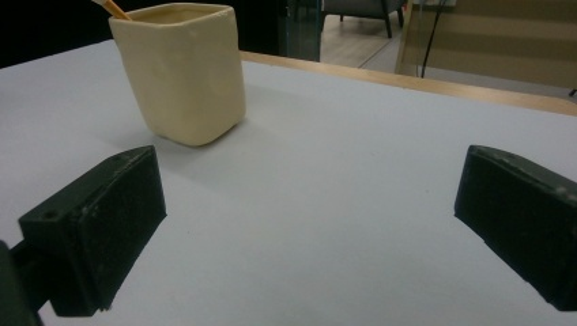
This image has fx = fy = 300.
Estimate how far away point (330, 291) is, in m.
0.16
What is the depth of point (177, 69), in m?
0.23
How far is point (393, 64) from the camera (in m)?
2.39
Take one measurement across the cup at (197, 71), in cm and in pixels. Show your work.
Real span ≈ 9.8 cm
Endpoints: (131, 84), (240, 63)
Span in pixels = √((240 − 131)² + (84 − 63)²) = 111 px
